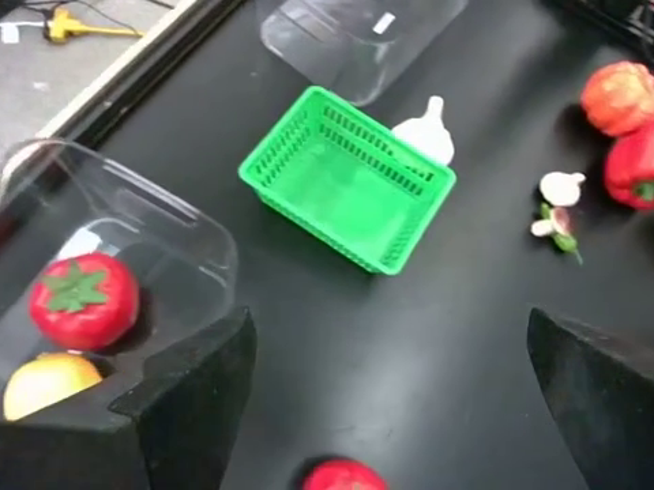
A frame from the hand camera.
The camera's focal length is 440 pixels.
- Depth to the spot at pixel (2, 291), please. [cm] Digits only.
= 37.0
- From the camera's viewpoint, is the spot at pixel (566, 422) closer in than the spot at pixel (472, 178)? Yes or no?
= yes
- The spot at pixel (612, 90) and the spot at pixel (270, 406): which of them is farther from the lens?
= spot at pixel (612, 90)
- So is the spot at pixel (469, 255) further from the camera than 23 centimeters, would you say? Yes or no?
= yes
- What is the distance between the camera and the spot at pixel (132, 59) (cm)? Digits only.
= 43.5
- Work out how far the spot at pixel (612, 90) is from the spot at pixel (132, 59). [cm] Digits only.
= 48.2
